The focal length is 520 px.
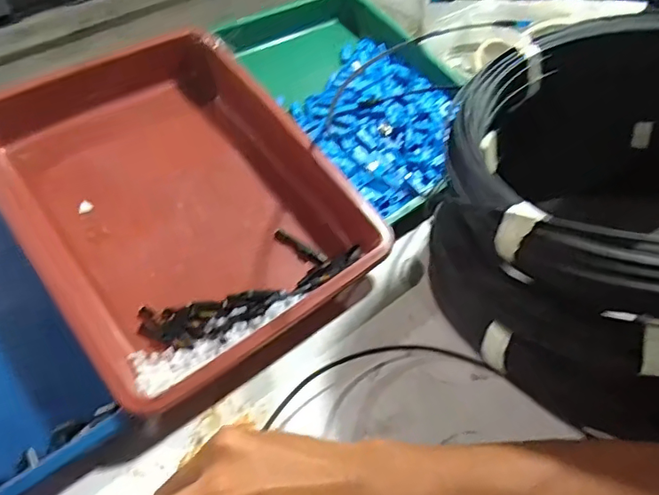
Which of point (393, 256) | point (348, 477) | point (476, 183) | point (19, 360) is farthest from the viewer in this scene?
point (393, 256)

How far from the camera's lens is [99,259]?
482 mm

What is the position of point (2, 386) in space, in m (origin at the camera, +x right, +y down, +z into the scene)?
(-0.265, 0.112, 0.426)

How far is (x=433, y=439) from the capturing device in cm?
37.6

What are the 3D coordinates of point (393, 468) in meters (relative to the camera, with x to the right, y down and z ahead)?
(0.034, 0.117, 0.275)

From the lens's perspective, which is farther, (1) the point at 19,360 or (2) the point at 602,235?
(1) the point at 19,360

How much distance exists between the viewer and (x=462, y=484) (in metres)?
0.268

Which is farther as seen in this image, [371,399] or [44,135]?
[44,135]

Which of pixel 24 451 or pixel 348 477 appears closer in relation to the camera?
pixel 348 477

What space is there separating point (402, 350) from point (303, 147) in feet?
0.722

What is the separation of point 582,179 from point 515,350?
0.266 meters

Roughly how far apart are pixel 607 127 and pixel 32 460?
56.9 cm

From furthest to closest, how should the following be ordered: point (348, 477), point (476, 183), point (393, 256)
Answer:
point (393, 256) > point (476, 183) > point (348, 477)

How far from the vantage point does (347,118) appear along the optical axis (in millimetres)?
604

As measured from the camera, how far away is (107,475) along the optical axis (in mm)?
388

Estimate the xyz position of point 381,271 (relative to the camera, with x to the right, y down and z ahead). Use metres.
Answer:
(0.050, 0.023, 0.505)

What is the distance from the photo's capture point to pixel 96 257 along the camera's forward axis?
0.482 m

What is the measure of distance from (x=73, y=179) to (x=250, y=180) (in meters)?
0.170

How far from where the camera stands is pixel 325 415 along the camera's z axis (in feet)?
1.304

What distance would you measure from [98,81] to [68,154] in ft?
0.273

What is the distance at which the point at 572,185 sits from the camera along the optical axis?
547 millimetres

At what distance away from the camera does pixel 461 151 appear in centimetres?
34.8

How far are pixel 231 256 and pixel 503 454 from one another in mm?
305
